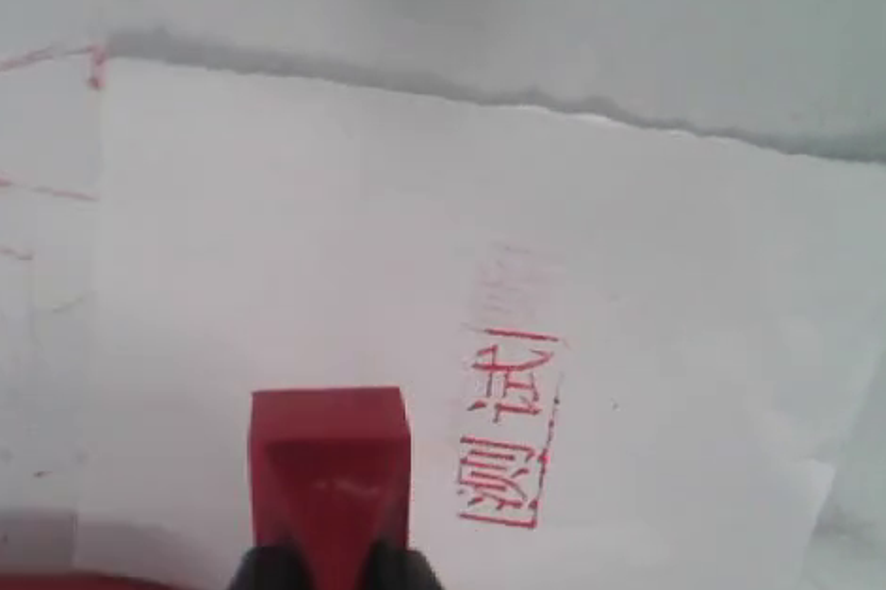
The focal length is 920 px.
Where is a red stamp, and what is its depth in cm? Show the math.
Location: (515, 368)
Endpoints: (497, 523), (519, 332)
Size in pixels = √((519 - 497)² + (523 - 332)²) = 192 px
True size ≈ 4.1 cm
Depth = focal length × true size / size in pixels = 920 × 4.1 / 192 = 19.6 cm
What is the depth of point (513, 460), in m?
0.187
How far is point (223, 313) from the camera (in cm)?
18.2
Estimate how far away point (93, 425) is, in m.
0.191
